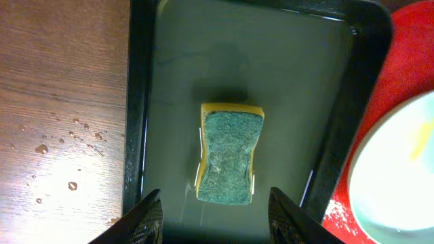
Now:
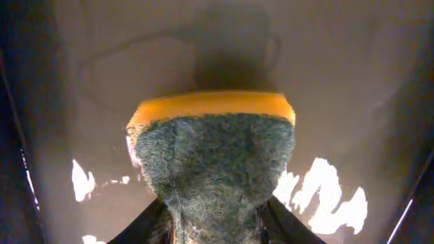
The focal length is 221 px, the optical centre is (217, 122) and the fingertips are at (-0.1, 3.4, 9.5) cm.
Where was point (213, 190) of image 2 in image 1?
[231, 139]
